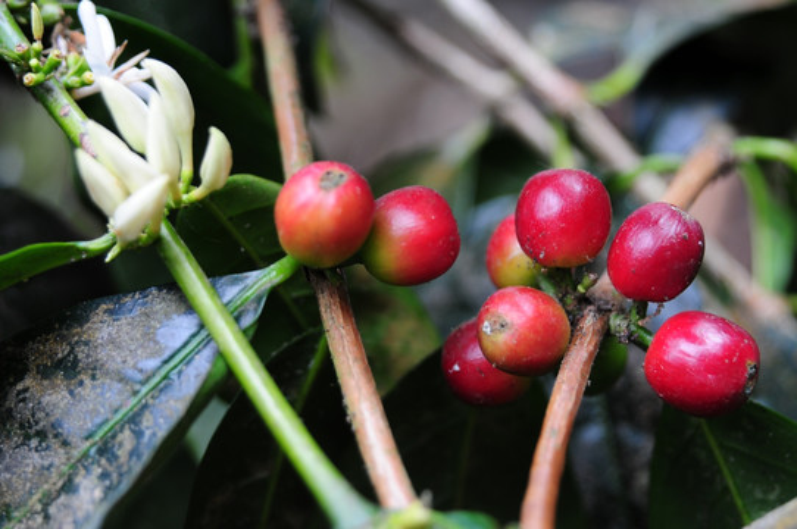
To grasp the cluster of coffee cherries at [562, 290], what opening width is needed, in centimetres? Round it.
4 cm.
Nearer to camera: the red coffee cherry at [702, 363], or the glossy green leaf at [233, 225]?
The red coffee cherry.
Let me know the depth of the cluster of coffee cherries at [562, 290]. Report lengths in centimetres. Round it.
17 cm.
